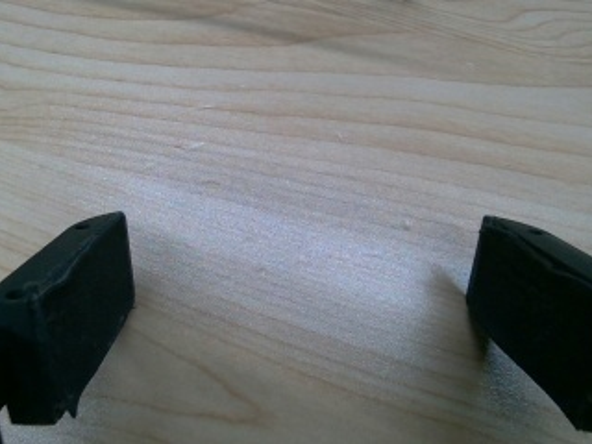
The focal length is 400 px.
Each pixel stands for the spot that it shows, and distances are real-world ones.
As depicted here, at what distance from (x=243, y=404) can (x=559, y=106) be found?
132 mm

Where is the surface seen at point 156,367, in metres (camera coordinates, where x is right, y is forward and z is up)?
(-0.033, 0.091, -0.034)

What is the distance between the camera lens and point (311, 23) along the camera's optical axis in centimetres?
14.6

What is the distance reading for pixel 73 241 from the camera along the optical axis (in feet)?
0.236

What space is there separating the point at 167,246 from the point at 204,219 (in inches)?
0.49

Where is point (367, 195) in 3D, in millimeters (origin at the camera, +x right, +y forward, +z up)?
(20, 115, 8)

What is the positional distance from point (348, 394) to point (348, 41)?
0.114 meters

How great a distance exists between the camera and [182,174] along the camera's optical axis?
114 millimetres

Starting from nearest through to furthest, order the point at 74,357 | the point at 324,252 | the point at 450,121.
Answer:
the point at 74,357 < the point at 324,252 < the point at 450,121

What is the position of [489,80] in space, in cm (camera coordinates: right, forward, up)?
(6.4, 13.8, 4.7)

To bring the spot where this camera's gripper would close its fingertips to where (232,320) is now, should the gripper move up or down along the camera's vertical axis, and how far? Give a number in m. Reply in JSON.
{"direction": "down", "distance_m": 0.018}

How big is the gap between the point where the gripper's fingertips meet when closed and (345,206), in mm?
17

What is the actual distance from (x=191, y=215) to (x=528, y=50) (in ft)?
0.423

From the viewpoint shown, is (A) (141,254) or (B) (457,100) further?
(B) (457,100)

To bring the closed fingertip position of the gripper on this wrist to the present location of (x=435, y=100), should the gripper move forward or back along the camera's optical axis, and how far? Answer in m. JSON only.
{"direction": "forward", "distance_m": 0.020}

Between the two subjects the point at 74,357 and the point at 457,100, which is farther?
the point at 457,100

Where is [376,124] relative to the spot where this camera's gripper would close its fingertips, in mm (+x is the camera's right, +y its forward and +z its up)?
(24, 14, 37)

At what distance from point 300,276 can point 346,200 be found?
0.026m

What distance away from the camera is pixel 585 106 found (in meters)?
0.135

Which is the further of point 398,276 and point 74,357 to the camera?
point 398,276

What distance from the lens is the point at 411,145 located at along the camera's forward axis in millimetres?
124

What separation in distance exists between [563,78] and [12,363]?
0.560 feet

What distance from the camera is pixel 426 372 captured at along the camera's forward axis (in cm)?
9.5

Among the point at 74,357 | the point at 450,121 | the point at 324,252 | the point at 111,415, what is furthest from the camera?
the point at 450,121

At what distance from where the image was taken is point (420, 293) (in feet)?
0.341

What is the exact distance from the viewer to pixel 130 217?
0.354 feet

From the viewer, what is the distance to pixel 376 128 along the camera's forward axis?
12.6 cm
